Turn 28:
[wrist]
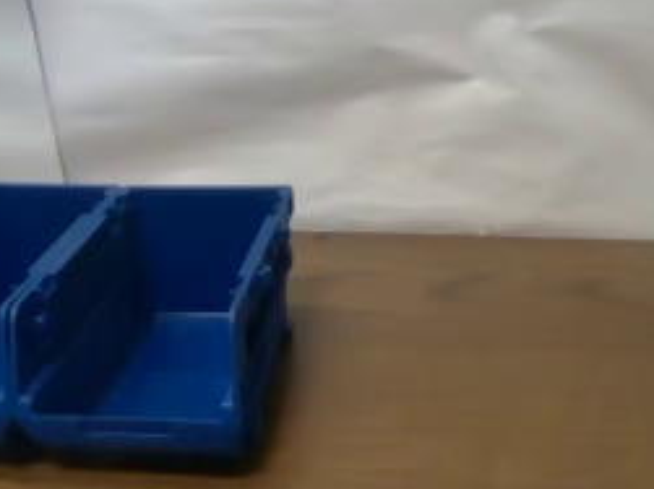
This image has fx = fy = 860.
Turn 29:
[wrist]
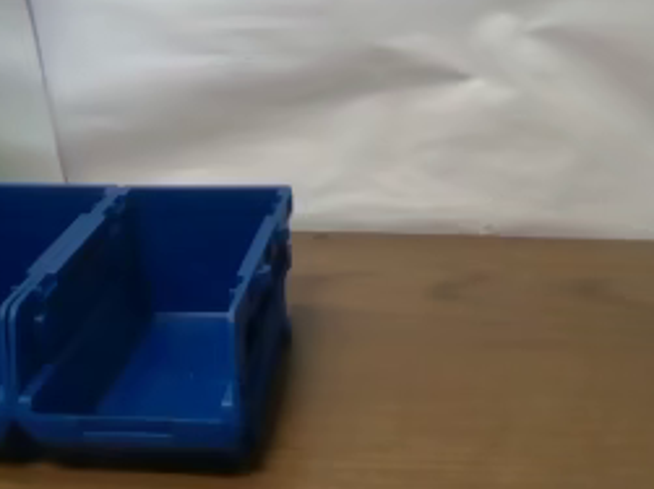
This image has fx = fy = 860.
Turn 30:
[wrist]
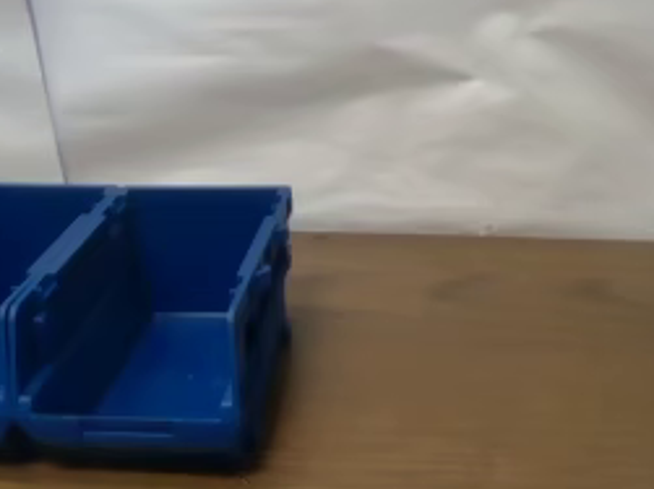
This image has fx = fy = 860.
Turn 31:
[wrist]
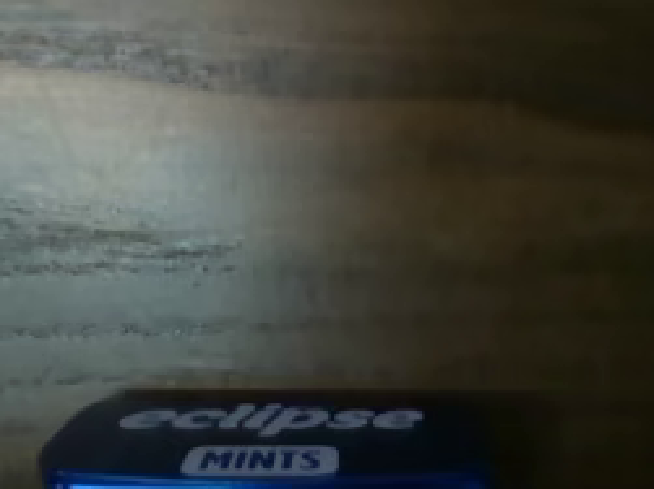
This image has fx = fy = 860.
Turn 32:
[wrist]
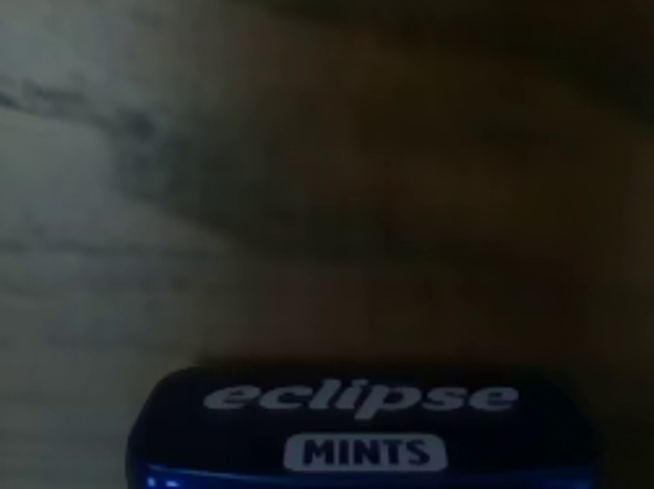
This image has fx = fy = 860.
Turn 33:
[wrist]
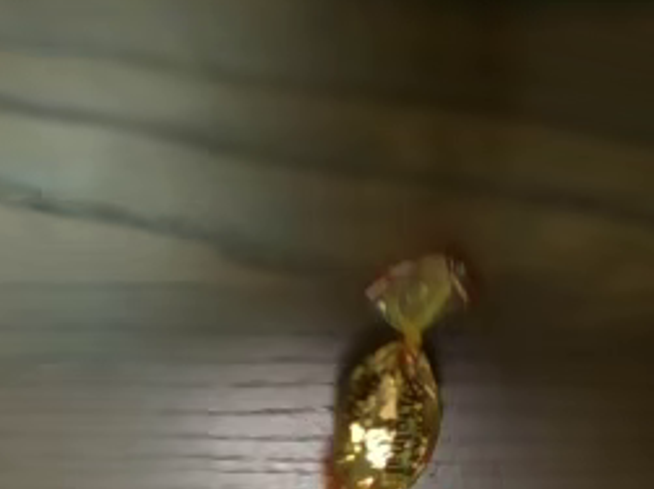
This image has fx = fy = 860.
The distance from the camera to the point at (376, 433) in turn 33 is 154 millimetres.
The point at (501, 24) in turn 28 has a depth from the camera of 561 millimetres.
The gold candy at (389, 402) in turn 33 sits 153 millimetres from the camera.
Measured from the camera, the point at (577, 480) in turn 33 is 170 millimetres away.
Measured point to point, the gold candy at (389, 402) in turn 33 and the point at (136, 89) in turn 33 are 74 millimetres apart.
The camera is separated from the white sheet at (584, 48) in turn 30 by 561 millimetres.
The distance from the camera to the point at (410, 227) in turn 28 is 629 millimetres.
